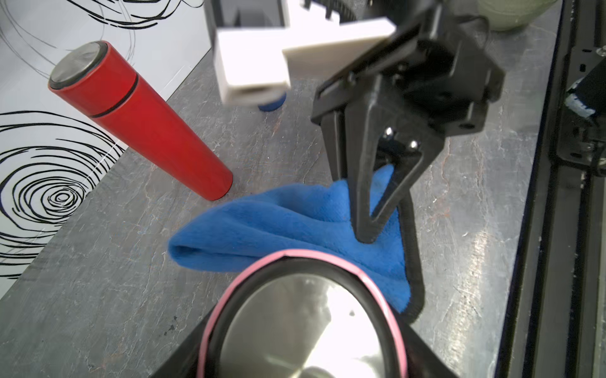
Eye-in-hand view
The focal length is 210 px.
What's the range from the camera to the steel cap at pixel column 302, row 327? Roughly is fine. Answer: 7 cm.
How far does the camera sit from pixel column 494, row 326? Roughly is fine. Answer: 22 cm.
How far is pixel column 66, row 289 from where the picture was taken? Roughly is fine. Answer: 36 cm.
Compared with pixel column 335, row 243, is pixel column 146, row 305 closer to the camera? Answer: No.
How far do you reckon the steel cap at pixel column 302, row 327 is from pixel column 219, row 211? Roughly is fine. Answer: 9 cm.
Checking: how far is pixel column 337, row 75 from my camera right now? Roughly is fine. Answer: 14 cm.
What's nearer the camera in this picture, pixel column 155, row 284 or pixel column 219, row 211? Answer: Pixel column 219, row 211.
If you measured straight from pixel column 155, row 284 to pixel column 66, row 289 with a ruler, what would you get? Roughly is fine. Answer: 18 cm.
